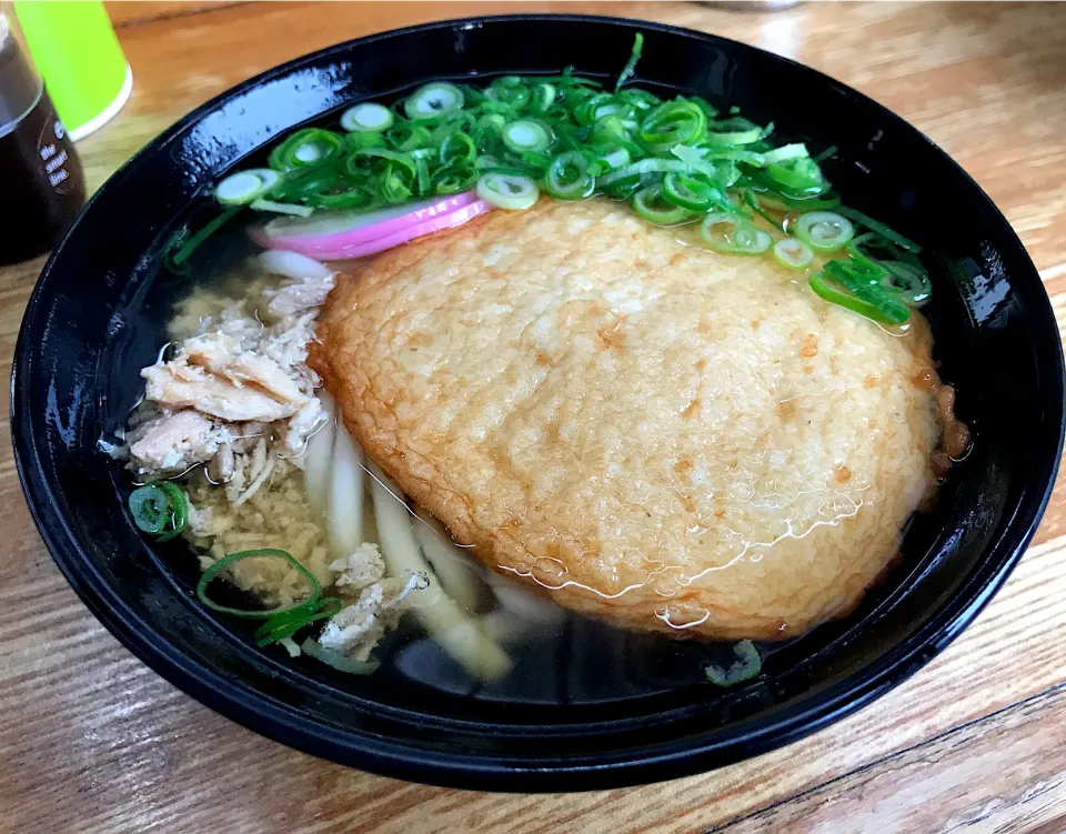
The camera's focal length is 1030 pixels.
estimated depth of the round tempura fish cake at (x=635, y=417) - 19 cm
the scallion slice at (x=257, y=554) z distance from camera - 19 cm
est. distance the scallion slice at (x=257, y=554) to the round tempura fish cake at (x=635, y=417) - 7 cm
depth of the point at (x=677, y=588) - 18 cm
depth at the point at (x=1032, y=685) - 19 cm
